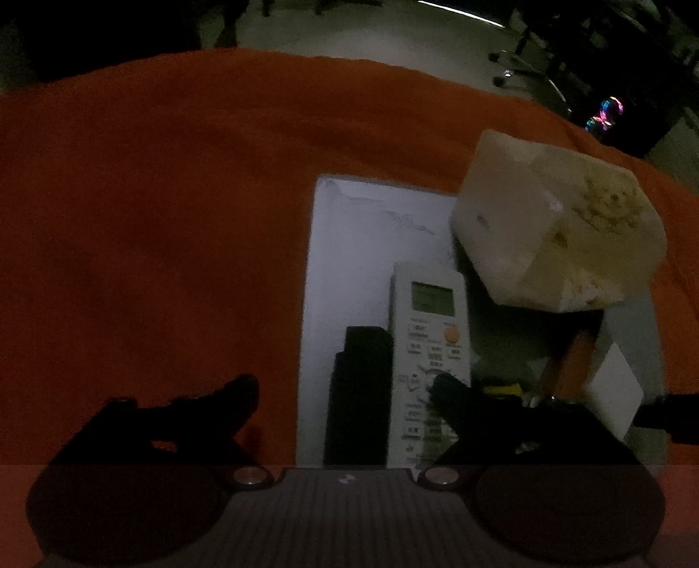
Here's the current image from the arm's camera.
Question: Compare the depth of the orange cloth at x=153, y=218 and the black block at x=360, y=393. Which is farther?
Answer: the orange cloth

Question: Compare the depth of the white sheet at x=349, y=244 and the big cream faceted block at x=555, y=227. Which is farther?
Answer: the white sheet

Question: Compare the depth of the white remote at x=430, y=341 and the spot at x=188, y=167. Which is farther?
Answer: the spot at x=188, y=167

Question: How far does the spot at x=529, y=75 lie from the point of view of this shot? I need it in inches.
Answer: 47.5 inches

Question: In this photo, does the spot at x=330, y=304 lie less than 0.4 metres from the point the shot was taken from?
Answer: yes

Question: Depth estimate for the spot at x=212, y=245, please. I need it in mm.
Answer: 228 millimetres

